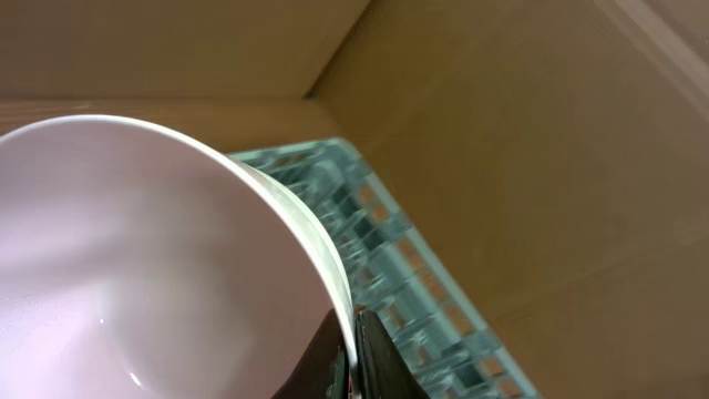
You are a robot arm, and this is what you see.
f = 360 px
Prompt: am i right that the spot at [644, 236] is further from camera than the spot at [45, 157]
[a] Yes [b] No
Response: a

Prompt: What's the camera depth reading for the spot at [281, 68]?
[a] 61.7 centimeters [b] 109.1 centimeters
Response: a

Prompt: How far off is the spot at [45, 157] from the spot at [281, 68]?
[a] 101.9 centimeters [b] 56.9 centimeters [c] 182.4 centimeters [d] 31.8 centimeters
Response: b

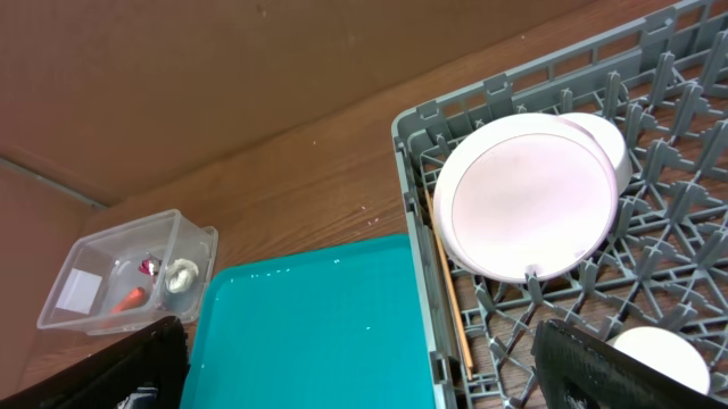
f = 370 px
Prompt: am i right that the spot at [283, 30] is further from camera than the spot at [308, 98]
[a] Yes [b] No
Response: b

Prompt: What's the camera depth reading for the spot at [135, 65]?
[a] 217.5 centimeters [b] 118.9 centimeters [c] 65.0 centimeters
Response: c

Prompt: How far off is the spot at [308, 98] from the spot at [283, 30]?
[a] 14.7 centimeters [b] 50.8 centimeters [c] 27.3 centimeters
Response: a

